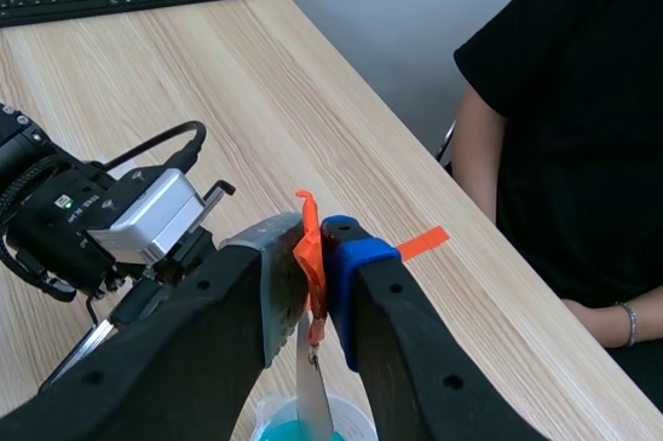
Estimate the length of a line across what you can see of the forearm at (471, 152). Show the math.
True size ≈ 7.4 cm
Edge pixels: (453, 151), (500, 156)
Size in the image = √((500 − 453)² + (156 − 151)²) = 47 px
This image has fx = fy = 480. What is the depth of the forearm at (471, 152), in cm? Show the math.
Depth = focal length × true size ÷ size in the image = 480 × 7.4 ÷ 47 = 75.6 cm
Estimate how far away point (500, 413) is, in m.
0.062
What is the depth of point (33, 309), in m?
0.407
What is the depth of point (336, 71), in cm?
67.4
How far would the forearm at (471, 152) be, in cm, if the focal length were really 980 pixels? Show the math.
Depth = focal length × true size ÷ size in the image = 980 × 7.4 ÷ 47 = 154.3 cm
